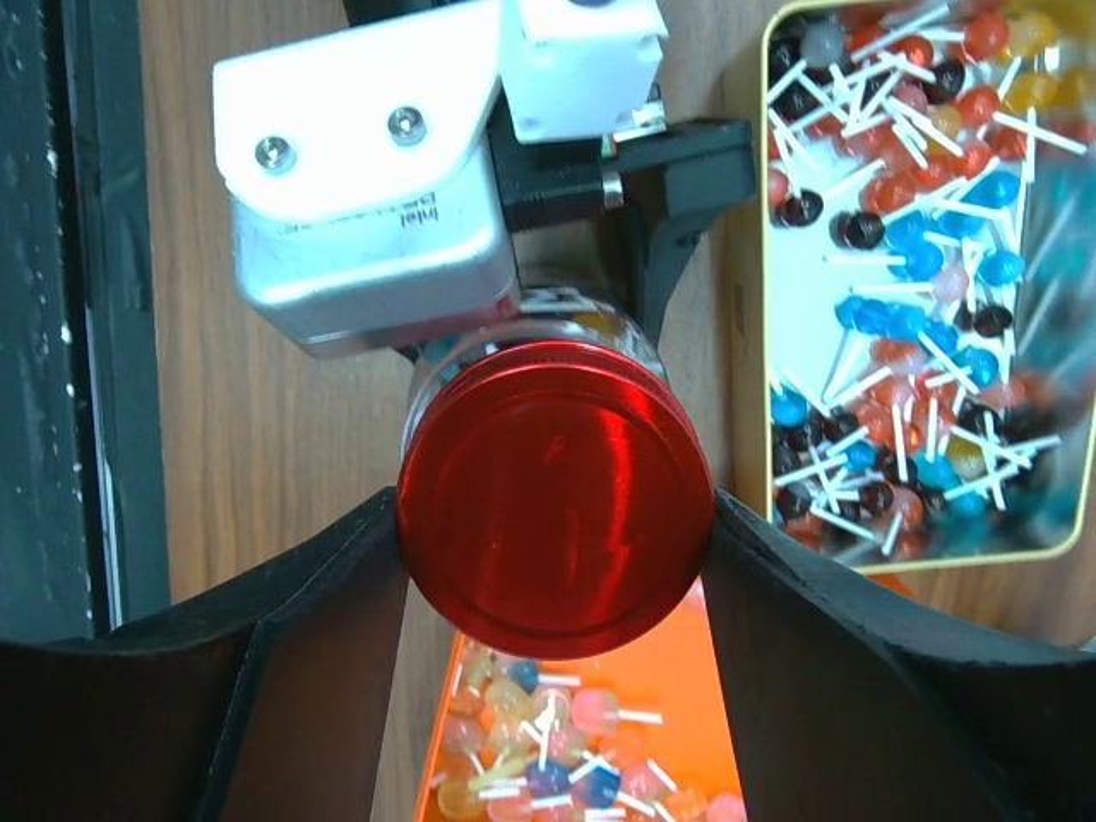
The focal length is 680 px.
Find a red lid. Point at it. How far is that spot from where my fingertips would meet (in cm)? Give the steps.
Where the fingertips would meet: pixel (555, 502), depth ≈ 14.9 cm
Red lid: pixel (557, 500), depth ≈ 12.4 cm
Forward = object depth − fingertip depth = 12.4 − 14.9 = -2.5 cm
Right of the fingertips ≈ 0.1 cm
Down from the fingertips ≈ -0.3 cm
Straight-line distance = √(forward² + right² + down²) = √((-2.5)² + 0.1² + (-0.3)²) = 2.5 cm
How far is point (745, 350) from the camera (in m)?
0.249
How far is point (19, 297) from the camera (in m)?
0.265
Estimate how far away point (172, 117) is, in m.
0.249
